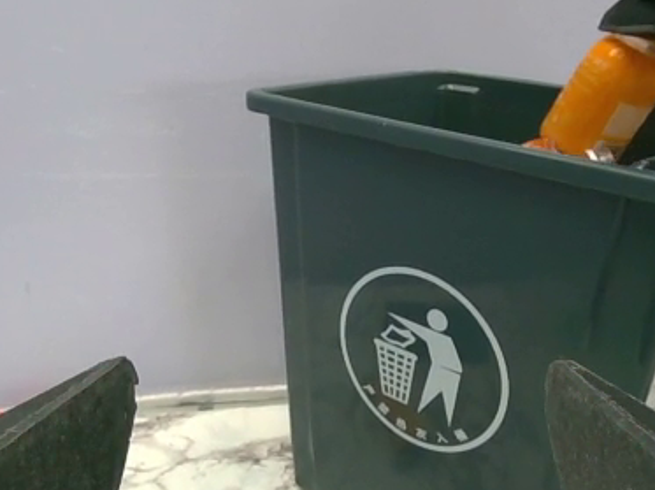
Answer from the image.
[request] If I poke the bin near (457, 259) on its left side, will it slide toward the centre of the photo?
[reply] no
[request] With pixel columns counted from the left edge, is the orange bottle near (613, 92)'s column minus the centre column positive or negative?
[reply] positive
[request] If the gripper sweeps from the far right of the camera view to the far left, does it pass the orange bottle near (613, 92) before or after passing its current position?
[reply] before
[request] If the bin near (457, 259) were dragged vertically to the bottom of the photo, would the bottom-left quarter contain it?
[reply] no
